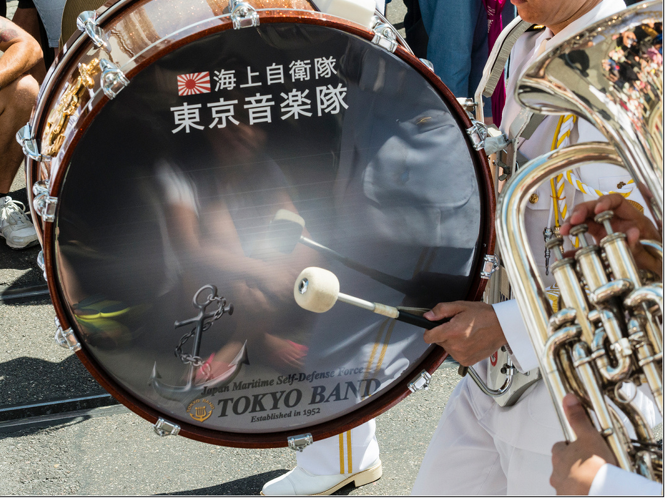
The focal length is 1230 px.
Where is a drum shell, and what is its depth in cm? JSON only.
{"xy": [148, 50], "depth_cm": 173.2}
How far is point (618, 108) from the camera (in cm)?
149.9
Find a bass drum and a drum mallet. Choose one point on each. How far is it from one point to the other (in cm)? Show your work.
Bass drum: pixel (251, 206), depth ≈ 185.0 cm
Drum mallet: pixel (329, 293), depth ≈ 183.2 cm
Offset across the image ≈ 17.3 cm
Depth offset = 185.0 - 183.2 = 1.8 cm
Total distance = √(offset across the image² + depth offset²) = √(17.3² + 1.8²) = 17.4 cm
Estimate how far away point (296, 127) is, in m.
1.814
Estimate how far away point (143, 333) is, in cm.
187.3
